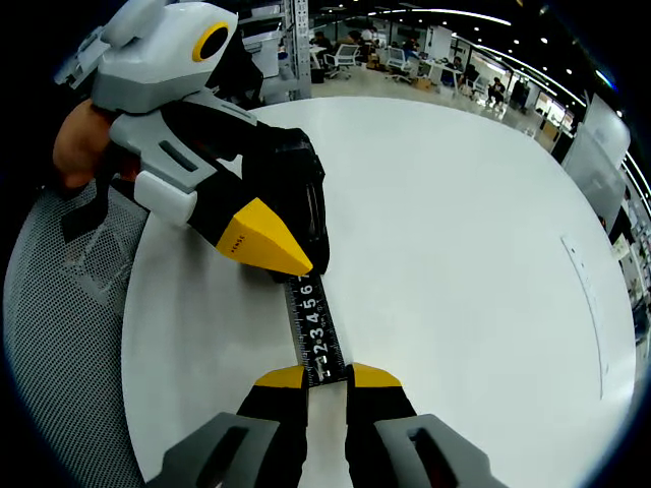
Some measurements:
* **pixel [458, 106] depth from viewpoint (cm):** 246.5
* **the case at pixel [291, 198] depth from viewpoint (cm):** 12.2
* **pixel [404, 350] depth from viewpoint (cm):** 13.2
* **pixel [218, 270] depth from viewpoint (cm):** 16.5
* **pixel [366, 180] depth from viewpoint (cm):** 21.4
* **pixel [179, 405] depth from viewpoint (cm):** 10.6
